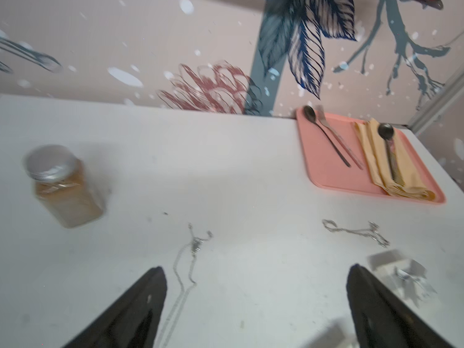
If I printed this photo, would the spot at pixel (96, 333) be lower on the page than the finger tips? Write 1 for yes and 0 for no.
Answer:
1
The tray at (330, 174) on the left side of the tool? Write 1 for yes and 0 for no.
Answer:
0
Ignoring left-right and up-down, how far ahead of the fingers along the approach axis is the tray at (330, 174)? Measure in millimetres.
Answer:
Around 365 millimetres
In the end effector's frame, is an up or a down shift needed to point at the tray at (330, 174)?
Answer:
Down
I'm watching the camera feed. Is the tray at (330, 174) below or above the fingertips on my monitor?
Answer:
Above
